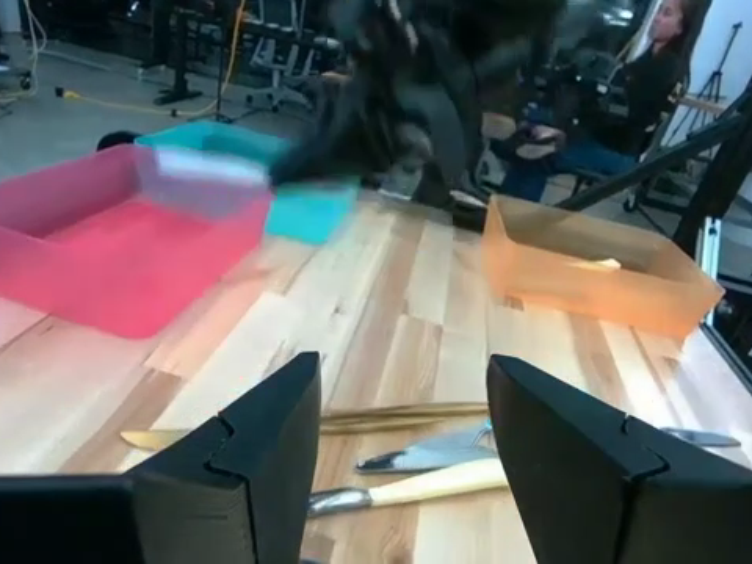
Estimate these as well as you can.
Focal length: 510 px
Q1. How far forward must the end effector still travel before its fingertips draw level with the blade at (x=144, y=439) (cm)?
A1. approx. 15.7 cm

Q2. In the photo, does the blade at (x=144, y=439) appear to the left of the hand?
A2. yes

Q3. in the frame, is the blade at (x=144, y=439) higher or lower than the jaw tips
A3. lower

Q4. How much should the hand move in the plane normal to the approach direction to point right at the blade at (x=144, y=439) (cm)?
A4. left 13.9 cm; down 13.4 cm

